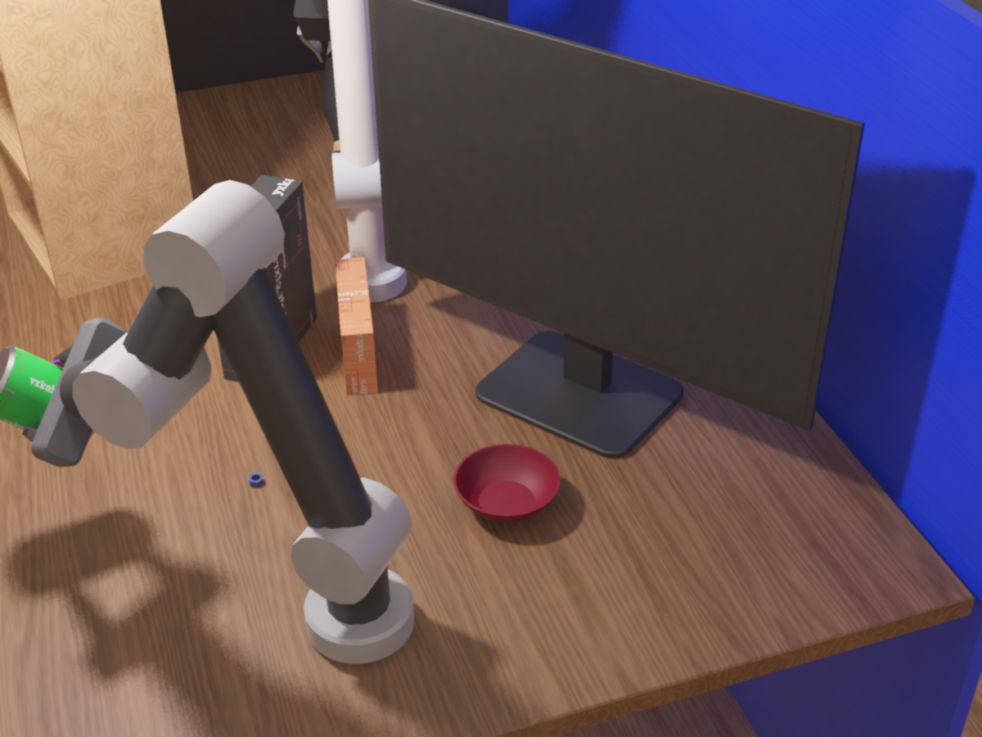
Along the viewing direction, how far away is the box seen at column 356, row 327?
1. 5.4ft
2. 11.7ft
Answer: 1
Which is farther out, the nut seen at column 257, row 477 or point column 573, row 9?
1. the nut seen at column 257, row 477
2. point column 573, row 9
Answer: 2
How much distance separates the camera from point column 52, row 93?
1. 9.5ft
2. 5.6ft
3. 3.3ft
Answer: 2
Could you estimate how far the monitor seen at column 611, row 219 is from the camera?
1. 21.4ft
2. 10.3ft
3. 4.9ft
Answer: 3
How much farther from the camera is the bowl seen at column 506, row 481 than point column 168, row 326?
1. 0.8ft
2. 1.3ft
Answer: 2
Would you say point column 643, row 63 sits under 6ft away from the camera?
1. No
2. Yes
Answer: 2
